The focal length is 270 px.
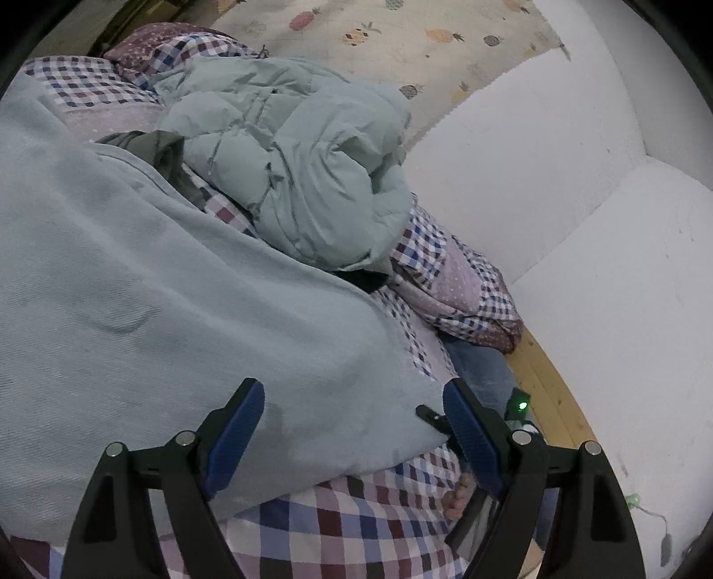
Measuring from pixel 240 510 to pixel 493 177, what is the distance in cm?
148.8

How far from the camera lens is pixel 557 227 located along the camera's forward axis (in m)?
1.28

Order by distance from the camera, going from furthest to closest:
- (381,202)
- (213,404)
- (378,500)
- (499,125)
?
(499,125) > (381,202) > (378,500) > (213,404)

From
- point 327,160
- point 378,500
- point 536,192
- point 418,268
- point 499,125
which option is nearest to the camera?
point 378,500

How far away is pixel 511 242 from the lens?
52.41 inches

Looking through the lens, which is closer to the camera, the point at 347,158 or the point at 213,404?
the point at 213,404

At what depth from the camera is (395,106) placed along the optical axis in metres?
0.45

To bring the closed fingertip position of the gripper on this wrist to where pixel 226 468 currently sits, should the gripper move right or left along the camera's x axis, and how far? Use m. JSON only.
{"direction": "left", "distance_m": 0.039}

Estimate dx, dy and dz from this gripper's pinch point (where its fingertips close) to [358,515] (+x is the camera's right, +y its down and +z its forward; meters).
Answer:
(0.007, 0.153, 0.064)

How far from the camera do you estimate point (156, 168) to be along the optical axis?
0.651 ft

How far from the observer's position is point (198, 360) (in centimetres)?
13.5

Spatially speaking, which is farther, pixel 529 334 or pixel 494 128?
pixel 529 334

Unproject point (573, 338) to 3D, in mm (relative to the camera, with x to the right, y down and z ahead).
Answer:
(1099, 151, 1013)

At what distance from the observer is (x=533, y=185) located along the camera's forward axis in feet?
3.74

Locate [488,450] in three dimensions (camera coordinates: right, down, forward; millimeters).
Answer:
(43, 44, 69)

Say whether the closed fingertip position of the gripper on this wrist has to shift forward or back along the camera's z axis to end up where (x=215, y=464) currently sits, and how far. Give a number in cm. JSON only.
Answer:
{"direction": "back", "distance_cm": 6.8}

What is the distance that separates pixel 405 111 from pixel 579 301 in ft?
4.33

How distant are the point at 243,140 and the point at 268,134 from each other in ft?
0.22

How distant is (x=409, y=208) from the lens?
1.627 feet

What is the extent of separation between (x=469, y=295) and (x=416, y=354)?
1.310ft

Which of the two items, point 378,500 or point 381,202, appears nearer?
point 378,500

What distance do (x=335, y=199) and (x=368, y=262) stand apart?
119 millimetres

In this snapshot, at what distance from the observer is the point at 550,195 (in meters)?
1.17

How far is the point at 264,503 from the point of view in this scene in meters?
0.15

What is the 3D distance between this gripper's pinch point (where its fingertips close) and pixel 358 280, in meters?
0.46

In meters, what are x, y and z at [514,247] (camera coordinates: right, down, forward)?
(0.950, -0.349, 1.355)

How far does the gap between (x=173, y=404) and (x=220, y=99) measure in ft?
1.60
